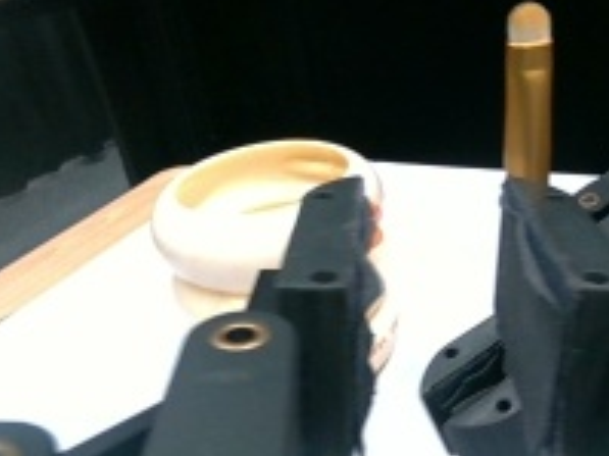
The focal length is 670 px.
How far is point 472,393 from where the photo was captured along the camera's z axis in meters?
0.140

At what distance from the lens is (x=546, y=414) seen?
85 mm

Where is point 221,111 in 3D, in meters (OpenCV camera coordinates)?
(-0.141, -0.205, 1.219)

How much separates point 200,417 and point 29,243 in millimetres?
2175

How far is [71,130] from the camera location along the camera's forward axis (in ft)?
8.197

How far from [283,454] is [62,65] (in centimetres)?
257.6

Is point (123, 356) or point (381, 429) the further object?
point (123, 356)

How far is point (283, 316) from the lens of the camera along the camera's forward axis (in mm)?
87

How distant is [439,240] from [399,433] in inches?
6.75

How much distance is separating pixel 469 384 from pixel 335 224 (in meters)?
0.057

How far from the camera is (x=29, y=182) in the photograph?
240.0cm

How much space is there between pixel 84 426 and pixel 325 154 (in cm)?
17.3

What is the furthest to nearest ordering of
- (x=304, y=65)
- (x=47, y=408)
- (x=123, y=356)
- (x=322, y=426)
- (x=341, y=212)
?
(x=304, y=65)
(x=123, y=356)
(x=47, y=408)
(x=341, y=212)
(x=322, y=426)

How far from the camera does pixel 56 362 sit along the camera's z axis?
0.380 m

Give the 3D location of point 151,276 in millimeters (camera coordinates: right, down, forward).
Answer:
(-98, 33, 450)

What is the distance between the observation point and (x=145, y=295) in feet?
1.411

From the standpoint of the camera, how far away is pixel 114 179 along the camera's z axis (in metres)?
2.460

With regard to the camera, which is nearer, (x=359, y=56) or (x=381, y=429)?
(x=381, y=429)

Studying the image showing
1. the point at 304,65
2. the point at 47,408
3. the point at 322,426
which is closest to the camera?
the point at 322,426

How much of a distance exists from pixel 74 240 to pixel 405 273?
0.293 m

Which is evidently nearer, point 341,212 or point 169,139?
point 341,212

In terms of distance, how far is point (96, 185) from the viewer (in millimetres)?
2428

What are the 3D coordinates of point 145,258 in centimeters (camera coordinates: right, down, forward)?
(-10.7, 2.2, 47.4)
